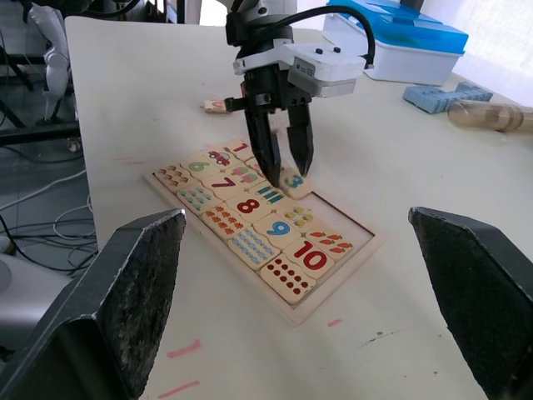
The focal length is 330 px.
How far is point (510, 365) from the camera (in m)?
0.061
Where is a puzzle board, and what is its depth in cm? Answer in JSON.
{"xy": [295, 249], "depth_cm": 26.3}
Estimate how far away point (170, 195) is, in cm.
29.3
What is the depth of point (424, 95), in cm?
52.4
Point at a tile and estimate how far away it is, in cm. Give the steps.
Location: (281, 274)
Opposite edges: (269, 261), (304, 294)
Span in pixels = sqrt((304 - 269)^2 + (294 - 261)^2) = 48 px
Real span: about 3.6 cm
Distance from the camera = focal length * real span / span in pixels = 330 * 3.6 / 48 = 24.8 cm
